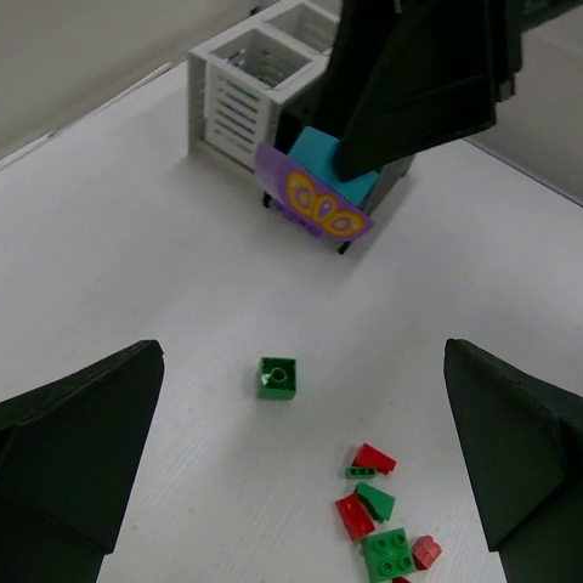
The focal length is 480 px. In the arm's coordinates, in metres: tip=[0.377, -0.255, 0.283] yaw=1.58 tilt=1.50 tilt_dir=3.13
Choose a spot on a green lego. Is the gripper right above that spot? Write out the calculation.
Green lego: pixel (385, 549)
Where the gripper would land: (237, 514)
Gap right in the image ≈ 0.111 m
Gap up in the image ≈ -0.024 m
Image right, in the arm's axes = (cos(yaw), sin(yaw)) = (cos(1.58), sin(1.58)) = (-0.009, 1.000)
Image up, in the arm's axes = (-sin(yaw), cos(yaw)) = (-1.000, -0.009)
Move = gap right × image right + gap up × image up = 0.111 × (-0.009, 1.000) + (-0.024) × (-1.000, -0.009) = (0.023, 0.111) m
New position = tip + move = (0.377, -0.255) + (0.023, 0.111) = (0.400, -0.144) m
Length of the move = √(0.023² + 0.111²) = 0.113 m
Lined up (within 0.02 m)? 0.113 ≥ 0.02, so no
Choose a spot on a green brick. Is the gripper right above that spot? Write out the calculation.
Green brick: pixel (378, 501)
Where the gripper would land: (237, 514)
Gap right in the image ≈ 0.110 m
Gap up in the image ≈ 0.012 m
Image right, in the arm's axes = (cos(yaw), sin(yaw)) = (cos(1.58), sin(1.58)) = (-0.009, 1.000)
Image up, in the arm's axes = (-sin(yaw), cos(yaw)) = (-1.000, -0.009)
Move = gap right × image right + gap up × image up = 0.110 × (-0.009, 1.000) + 0.012 × (-1.000, -0.009) = (-0.013, 0.110) m
New position = tip + move = (0.377, -0.255) + (-0.013, 0.110) = (0.364, -0.145) m
Length of the move = √((-0.013)² + 0.110²) = 0.111 m
Lined up (within 0.02 m)? 0.111 ≥ 0.02, so no
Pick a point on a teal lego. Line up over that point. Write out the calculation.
Teal lego: pixel (312, 151)
Where the gripper would land: (237, 514)
Gap right in the image ≈ 0.006 m
Gap up in the image ≈ 0.113 m
Image right, in the arm's axes = (cos(yaw), sin(yaw)) = (cos(1.58), sin(1.58)) = (-0.009, 1.000)
Image up, in the arm's axes = (-sin(yaw), cos(yaw)) = (-1.000, -0.009)
Move = gap right × image right + gap up × image up = 0.006 × (-0.009, 1.000) + 0.113 × (-1.000, -0.009) = (-0.113, 0.005) m
New position = tip + move = (0.377, -0.255) + (-0.113, 0.005) = (0.264, -0.250) m
Length of the move = √((-0.113)² + 0.005²) = 0.113 m
Lined up already (within 0.02 m)? 0.113 ≥ 0.02, so no
